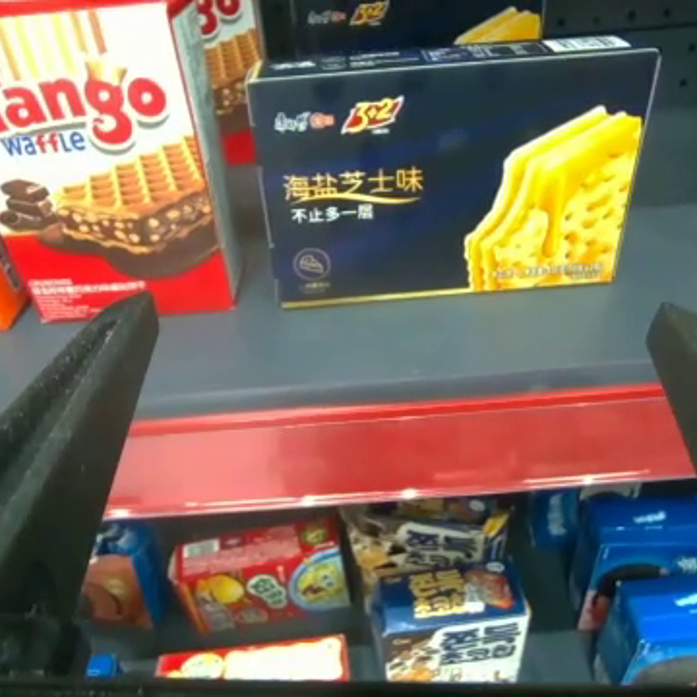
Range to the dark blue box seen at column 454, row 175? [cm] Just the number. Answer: 24.9
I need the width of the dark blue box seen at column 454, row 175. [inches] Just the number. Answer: 3.8
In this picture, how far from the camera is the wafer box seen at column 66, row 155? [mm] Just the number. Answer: 231
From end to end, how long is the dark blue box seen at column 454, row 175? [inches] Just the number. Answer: 5.9
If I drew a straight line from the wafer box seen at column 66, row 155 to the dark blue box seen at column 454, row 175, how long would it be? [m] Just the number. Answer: 0.146
